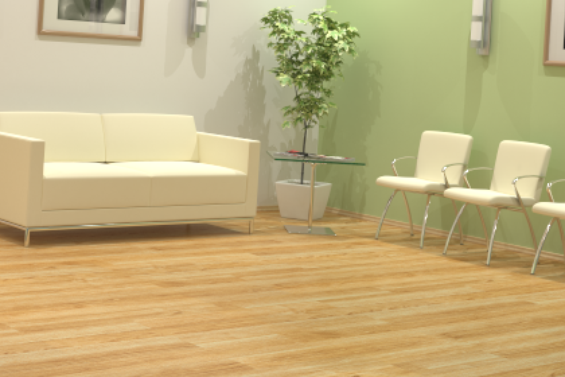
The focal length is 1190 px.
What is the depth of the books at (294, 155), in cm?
988.1
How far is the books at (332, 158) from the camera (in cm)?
978.1
